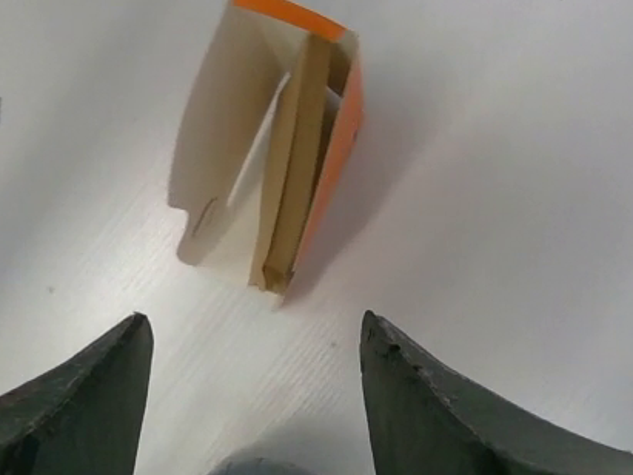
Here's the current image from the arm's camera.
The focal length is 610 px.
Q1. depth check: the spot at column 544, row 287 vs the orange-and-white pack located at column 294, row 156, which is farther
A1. spot at column 544, row 287

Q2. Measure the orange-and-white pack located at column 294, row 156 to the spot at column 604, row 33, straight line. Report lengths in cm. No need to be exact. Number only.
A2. 19

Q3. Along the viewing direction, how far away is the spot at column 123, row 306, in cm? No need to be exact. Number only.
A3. 37

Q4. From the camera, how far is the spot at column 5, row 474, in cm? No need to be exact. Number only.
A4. 6

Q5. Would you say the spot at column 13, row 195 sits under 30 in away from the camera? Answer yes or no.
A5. yes

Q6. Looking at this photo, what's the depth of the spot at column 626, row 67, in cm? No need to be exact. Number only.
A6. 32

